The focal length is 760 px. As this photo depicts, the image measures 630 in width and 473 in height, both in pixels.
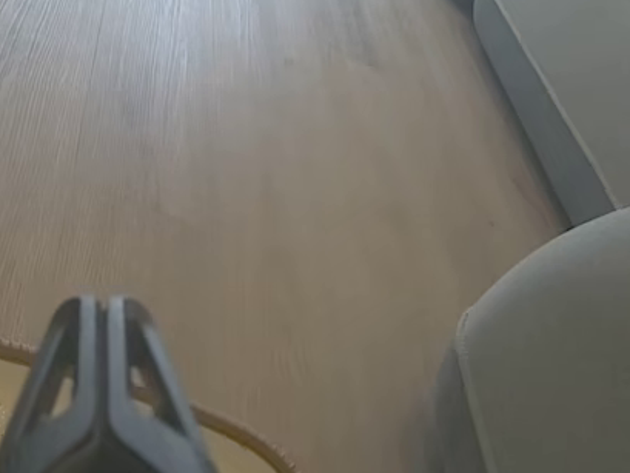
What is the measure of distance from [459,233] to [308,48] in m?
0.391

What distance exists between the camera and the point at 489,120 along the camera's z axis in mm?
1499

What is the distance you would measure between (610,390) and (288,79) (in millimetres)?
701

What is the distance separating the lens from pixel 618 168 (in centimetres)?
124.7

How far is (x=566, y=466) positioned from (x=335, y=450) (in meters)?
0.207

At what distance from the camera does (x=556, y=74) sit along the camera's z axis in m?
1.422

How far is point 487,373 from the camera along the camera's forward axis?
0.724m

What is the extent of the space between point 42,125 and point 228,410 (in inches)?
14.40

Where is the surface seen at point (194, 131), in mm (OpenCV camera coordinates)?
(-149, -132, 942)

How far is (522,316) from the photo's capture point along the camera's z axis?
2.330ft

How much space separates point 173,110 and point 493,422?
1.703ft

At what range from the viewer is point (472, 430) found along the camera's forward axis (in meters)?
0.716

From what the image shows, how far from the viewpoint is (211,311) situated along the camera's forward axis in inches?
29.76

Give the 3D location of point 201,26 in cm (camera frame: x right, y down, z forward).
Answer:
(-16.9, -31.6, 112.9)

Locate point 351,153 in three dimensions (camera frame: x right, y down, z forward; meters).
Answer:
(0.048, -0.120, 1.131)

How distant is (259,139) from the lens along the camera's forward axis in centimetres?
101.8

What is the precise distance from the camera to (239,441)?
488 mm

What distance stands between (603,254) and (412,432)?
0.891 feet
